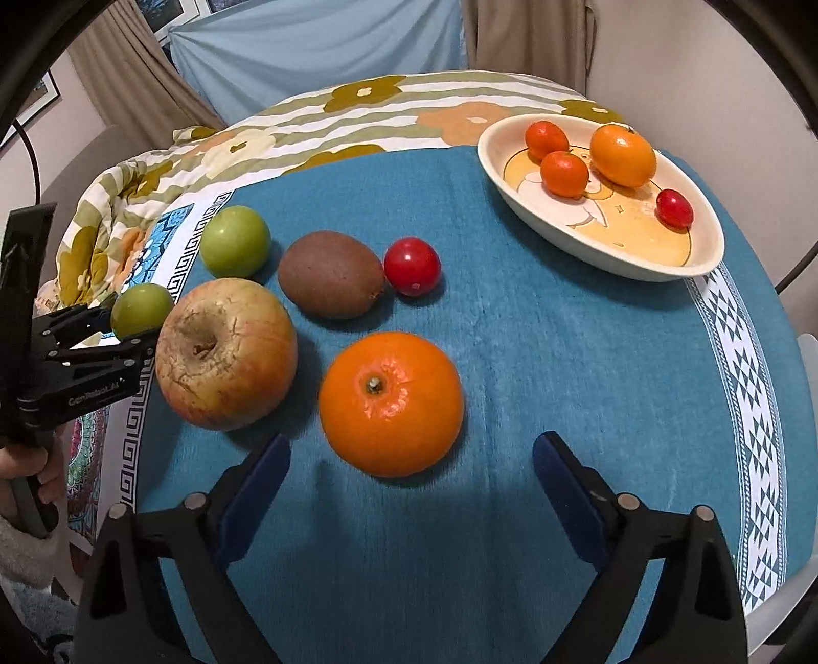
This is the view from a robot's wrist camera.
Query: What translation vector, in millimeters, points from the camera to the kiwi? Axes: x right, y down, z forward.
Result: (-38, -37, 146)
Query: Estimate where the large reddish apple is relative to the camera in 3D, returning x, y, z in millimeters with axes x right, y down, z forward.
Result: (-72, 1, 108)
